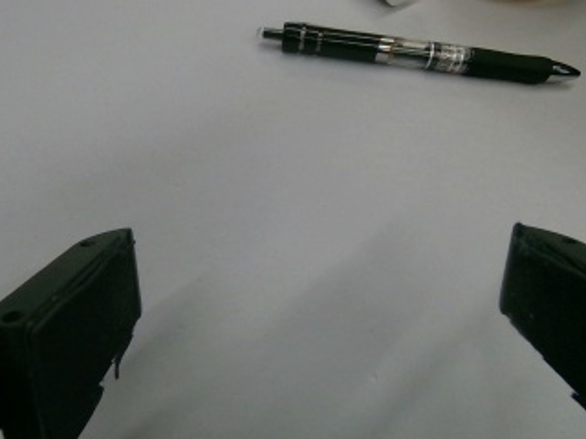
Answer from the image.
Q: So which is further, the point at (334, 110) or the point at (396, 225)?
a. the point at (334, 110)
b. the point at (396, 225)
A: a.
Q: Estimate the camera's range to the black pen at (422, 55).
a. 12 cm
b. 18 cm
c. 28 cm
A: b.
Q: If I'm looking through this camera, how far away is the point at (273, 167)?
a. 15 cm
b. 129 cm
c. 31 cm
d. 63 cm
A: a.
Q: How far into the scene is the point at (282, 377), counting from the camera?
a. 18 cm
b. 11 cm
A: b.
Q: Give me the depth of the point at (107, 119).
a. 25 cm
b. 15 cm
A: b.
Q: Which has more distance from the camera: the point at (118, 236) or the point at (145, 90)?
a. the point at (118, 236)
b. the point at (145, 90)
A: b.
